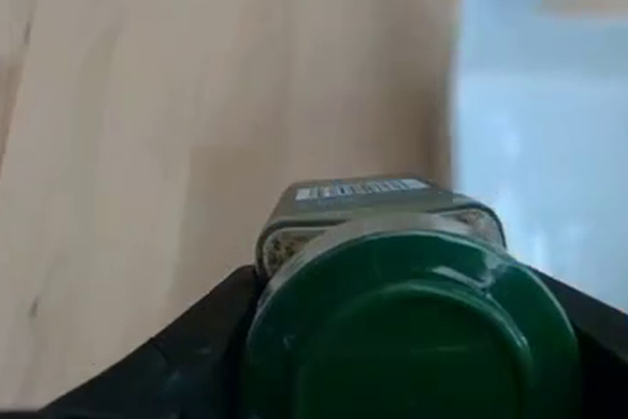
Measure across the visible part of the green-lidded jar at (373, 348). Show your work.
True span ~ 4.2 cm
Edges: (247, 348), (575, 348)
Span in pixels = 575 - 247 = 328 px
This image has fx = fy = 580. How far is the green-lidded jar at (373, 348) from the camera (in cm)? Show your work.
Depth = focal length * true span / span in pixels = 580 * 4.2 / 328 = 7.4 cm
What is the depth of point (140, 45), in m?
0.310
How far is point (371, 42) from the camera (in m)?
0.312
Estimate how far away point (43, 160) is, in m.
0.291
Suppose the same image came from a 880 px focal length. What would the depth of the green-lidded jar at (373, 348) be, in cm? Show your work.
Depth = focal length * true span / span in pixels = 880 * 4.2 / 328 = 11.3 cm
